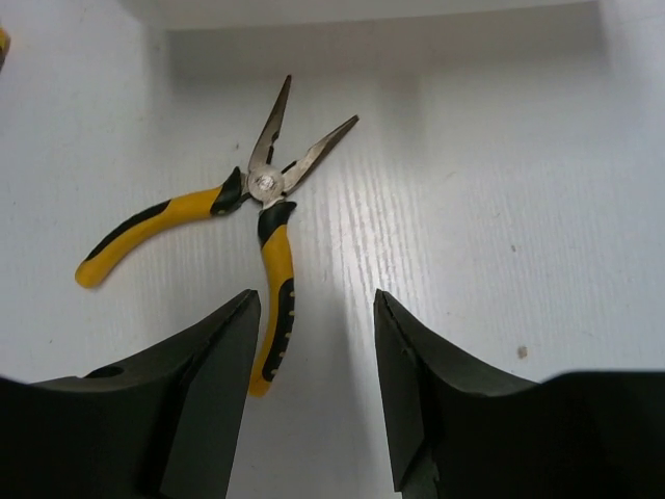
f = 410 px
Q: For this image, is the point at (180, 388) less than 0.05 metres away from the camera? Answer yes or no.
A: No.
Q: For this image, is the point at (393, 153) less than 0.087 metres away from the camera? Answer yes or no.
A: No.
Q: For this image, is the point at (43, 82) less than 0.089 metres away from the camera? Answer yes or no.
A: No.
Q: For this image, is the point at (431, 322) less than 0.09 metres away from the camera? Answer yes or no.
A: No.
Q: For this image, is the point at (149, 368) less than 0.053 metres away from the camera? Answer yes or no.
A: No.
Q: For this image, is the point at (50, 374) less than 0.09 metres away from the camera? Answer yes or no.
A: No.
